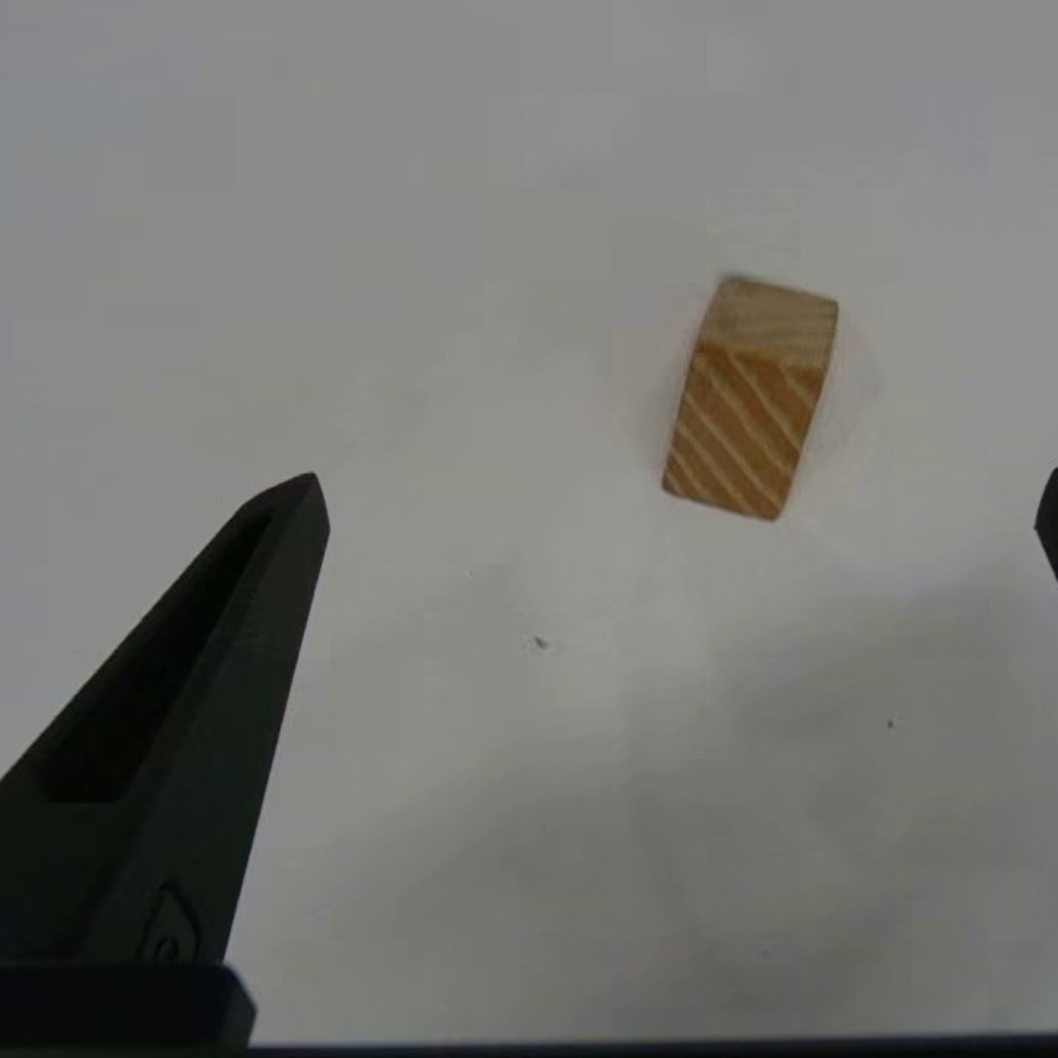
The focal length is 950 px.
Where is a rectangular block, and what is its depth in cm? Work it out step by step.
Position in the image: (766, 335)
Edges: (721, 507), (780, 287)
Span in pixels = sqrt((780 - 721)^2 + (507 - 287)^2) = 228 px
Real span ≈ 4.7 cm
Depth = focal length * real span / span in pixels = 950 * 4.7 / 228 = 19.6 cm
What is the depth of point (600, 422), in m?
0.198
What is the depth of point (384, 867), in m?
0.189
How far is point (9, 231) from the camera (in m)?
0.212
